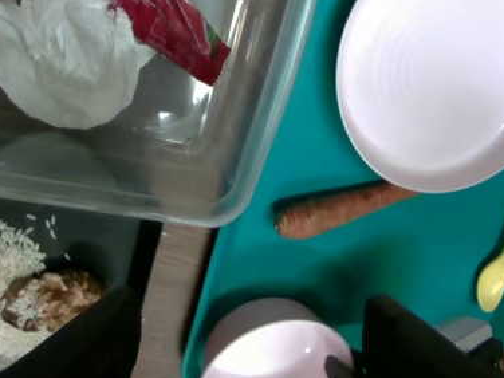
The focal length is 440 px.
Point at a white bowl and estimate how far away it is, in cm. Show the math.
Location: (271, 342)
Endpoints: (205, 346), (347, 346)
Size in the image = 347 - 205 = 142 px
True size ≈ 10.7 cm
Depth = focal length · true size / size in the image = 440 · 10.7 / 142 = 33.2 cm
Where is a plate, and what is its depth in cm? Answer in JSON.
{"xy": [456, 46], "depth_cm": 32.2}
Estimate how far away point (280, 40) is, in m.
0.20
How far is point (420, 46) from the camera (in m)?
0.32
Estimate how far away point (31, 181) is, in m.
0.19
